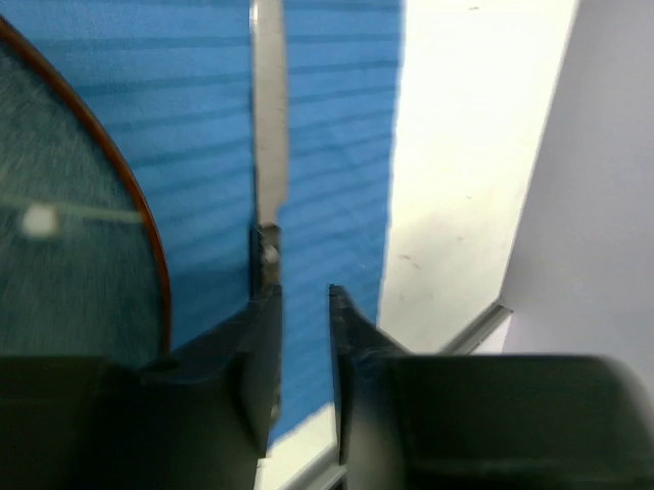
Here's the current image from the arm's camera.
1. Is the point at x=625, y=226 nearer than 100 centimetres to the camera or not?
yes
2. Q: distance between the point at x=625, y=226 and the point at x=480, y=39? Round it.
31 centimetres
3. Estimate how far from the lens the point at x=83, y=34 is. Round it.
11 centimetres
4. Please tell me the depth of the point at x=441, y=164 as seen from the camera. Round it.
28 centimetres
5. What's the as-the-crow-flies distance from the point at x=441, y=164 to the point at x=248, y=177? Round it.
16 centimetres
